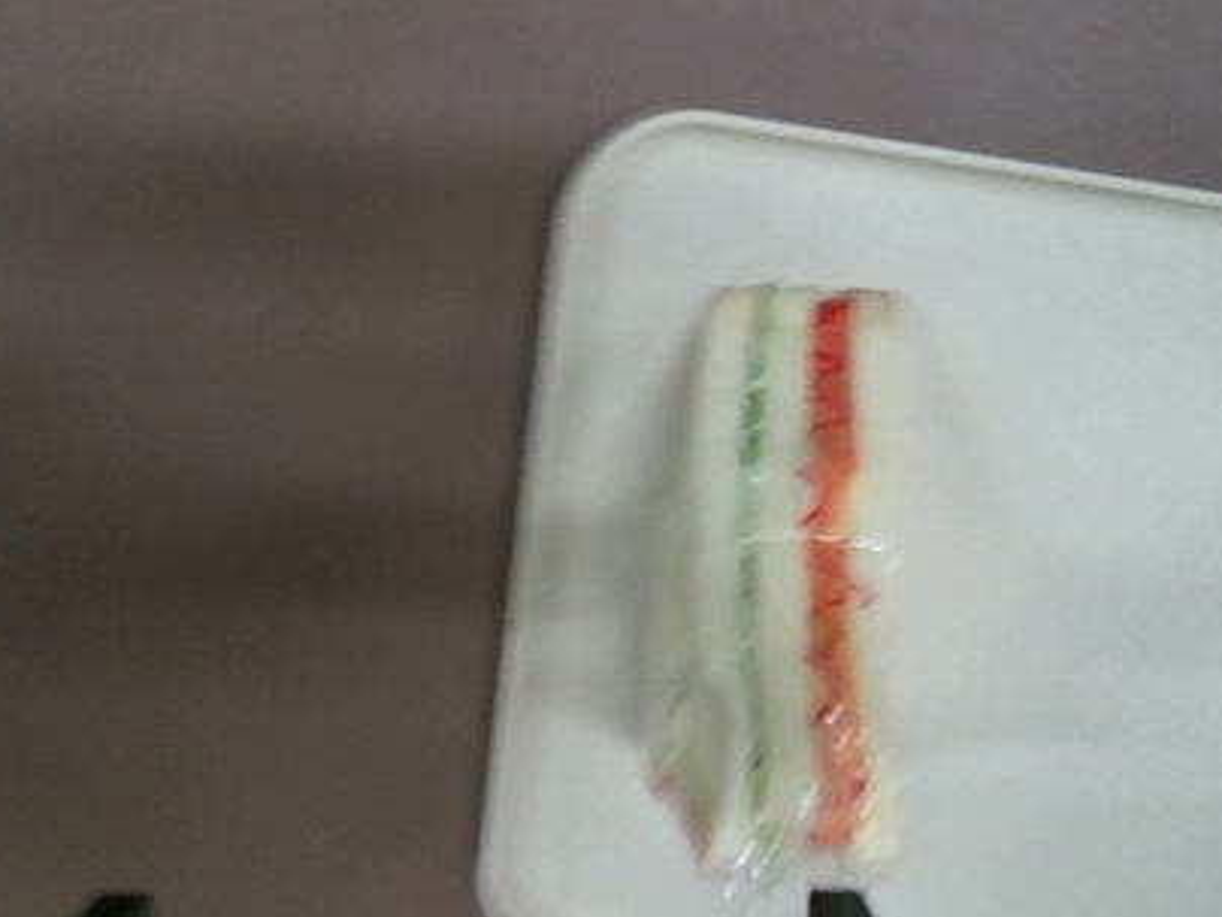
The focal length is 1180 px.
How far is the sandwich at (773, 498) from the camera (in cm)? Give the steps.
Actual span: about 14.4 cm
Endpoints: (768, 885), (776, 286)
Apparent span = sqrt((776 - 768)^2 + (885 - 286)^2) = 599 px
Depth = focal length * actual span / apparent span = 1180 * 14.4 / 599 = 28.4 cm
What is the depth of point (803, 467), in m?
0.27
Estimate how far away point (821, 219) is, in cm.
31.8
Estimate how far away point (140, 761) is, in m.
0.36
